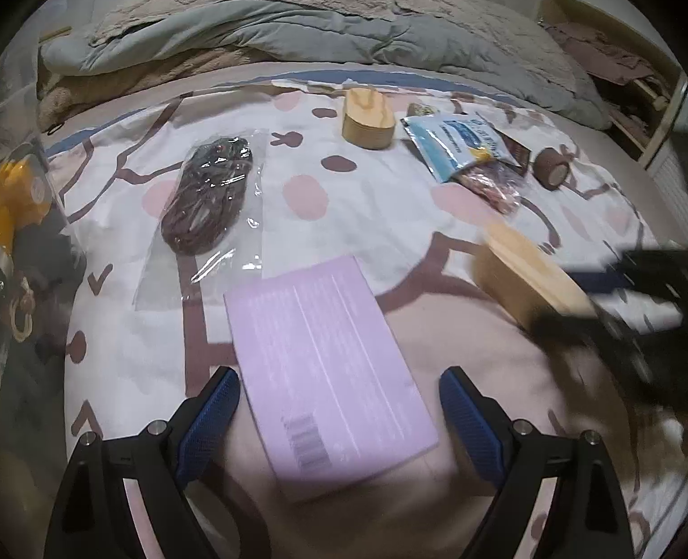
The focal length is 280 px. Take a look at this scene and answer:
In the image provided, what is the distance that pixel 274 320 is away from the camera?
0.397ft

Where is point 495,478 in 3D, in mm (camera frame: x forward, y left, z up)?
(54, -44, -55)

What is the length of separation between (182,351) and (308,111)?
22.9 centimetres

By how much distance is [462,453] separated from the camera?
9.4cm

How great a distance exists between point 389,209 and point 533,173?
0.211m

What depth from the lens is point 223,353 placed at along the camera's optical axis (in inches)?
4.40

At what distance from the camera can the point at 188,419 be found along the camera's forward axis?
7.0cm

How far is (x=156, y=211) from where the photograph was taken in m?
0.157

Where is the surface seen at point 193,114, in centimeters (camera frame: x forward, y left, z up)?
(20.3, 14.3, 16.2)

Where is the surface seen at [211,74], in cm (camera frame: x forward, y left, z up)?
(35.7, 23.5, 38.1)

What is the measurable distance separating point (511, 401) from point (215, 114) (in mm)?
319

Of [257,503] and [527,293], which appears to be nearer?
[257,503]

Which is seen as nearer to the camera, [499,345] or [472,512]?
[472,512]

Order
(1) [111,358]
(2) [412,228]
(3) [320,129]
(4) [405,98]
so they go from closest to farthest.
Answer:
1. (1) [111,358]
2. (2) [412,228]
3. (3) [320,129]
4. (4) [405,98]

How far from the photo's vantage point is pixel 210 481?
7.9 cm

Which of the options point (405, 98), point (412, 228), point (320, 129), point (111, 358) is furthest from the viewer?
point (405, 98)

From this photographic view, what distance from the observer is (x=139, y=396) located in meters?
0.094

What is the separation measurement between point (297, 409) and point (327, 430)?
0.048 ft

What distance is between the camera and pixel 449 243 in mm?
160

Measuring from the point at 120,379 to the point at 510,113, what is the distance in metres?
0.497

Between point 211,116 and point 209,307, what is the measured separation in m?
0.204

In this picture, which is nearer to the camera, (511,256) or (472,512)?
(472,512)

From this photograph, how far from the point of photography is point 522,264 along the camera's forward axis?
127mm
